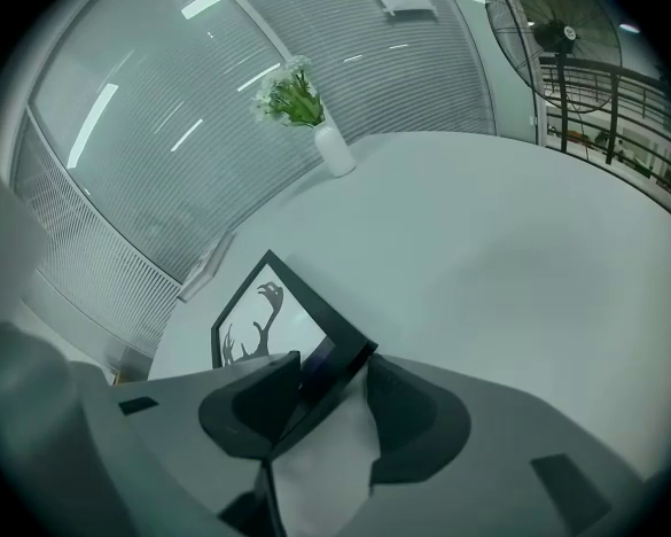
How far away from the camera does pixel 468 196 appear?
151 mm

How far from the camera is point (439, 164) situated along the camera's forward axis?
0.705ft

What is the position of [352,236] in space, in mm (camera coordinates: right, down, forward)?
(21, -38, 206)

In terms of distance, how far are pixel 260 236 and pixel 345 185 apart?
0.233m

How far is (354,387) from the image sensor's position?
98 mm

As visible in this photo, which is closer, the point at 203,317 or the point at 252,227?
the point at 203,317

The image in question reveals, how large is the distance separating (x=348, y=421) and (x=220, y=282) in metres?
0.392

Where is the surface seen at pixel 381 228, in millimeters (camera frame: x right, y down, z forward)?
(52, -45, 189)

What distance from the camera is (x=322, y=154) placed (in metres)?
0.341

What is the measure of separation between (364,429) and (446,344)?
0.070m

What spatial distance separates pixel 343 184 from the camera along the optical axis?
34.0 cm

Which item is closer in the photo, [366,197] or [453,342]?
[453,342]

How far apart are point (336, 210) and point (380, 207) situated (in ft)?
0.266

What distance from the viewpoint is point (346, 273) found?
0.172 meters

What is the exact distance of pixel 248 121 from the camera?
48.2 centimetres

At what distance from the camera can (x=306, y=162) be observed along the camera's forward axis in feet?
2.092

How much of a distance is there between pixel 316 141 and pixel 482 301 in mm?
395

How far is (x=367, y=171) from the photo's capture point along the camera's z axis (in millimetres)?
324

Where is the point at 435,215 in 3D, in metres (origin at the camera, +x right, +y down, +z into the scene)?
(0.102, -0.055, 0.160)

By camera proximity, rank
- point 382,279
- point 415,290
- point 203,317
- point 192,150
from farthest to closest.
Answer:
point 192,150, point 203,317, point 382,279, point 415,290

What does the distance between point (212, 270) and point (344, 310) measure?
18.00 inches

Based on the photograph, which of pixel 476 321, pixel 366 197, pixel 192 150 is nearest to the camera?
pixel 476 321

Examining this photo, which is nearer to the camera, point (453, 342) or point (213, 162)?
point (453, 342)
